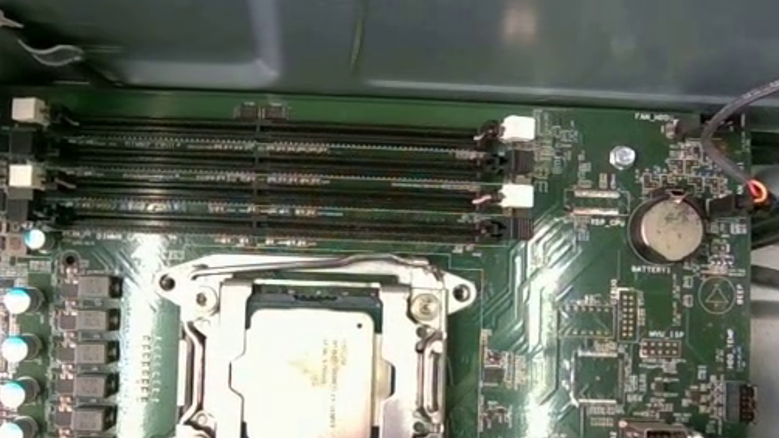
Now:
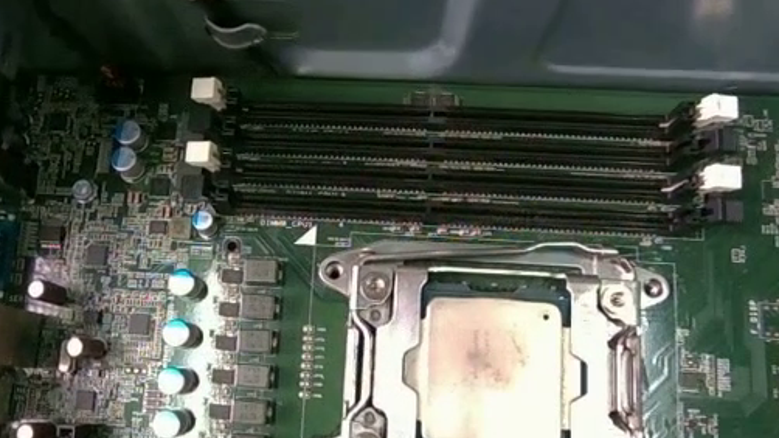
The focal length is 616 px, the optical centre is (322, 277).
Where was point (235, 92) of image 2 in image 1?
[58, 109]
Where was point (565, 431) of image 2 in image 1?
[375, 427]
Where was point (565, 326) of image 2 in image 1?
[377, 333]
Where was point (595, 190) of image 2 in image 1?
[411, 202]
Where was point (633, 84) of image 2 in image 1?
[452, 97]
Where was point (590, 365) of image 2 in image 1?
[399, 368]
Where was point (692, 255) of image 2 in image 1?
[500, 261]
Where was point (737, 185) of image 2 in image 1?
[529, 204]
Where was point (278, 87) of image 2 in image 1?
[110, 98]
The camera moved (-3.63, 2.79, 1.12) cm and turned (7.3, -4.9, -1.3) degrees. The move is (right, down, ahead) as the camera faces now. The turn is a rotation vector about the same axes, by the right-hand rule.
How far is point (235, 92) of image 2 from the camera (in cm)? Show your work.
In image 1: (58, 109)
Lens distortion: small
With the camera's turn undone = (58, 109) rotated by (-7.3, 4.9, 1.3) degrees = (127, 190)
Parallax in x = 127 − 235 = -108 px
Pixels from centre = 127 − 322 = -195 px
Depth = (focal length × move right − pixels from centre × move ahead) / parallax = (616 × (-3.63) − (-195) × 1.12) / (-108) = (-2236.08 − (-218.4)) / (-108) = -2017.68 / (-108) = 18.7 cm
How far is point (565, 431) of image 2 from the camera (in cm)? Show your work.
In image 1: (375, 427)
Lens distortion: small
With the camera's turn undone = (375, 427) rotated by (-7.3, 4.9, 1.3) degrees = (427, 517)
Parallax in x = 427 − 565 = -138 px
Pixels from centre = 427 − 322 = 105 px
Depth = (focal length × move right − pixels from centre × move ahead) / parallax = (616 × (-3.63) − 105 × 1.12) / (-138) = (-2236.08 − 117.6) / (-138) = -2353.68 / (-138) = 17.1 cm
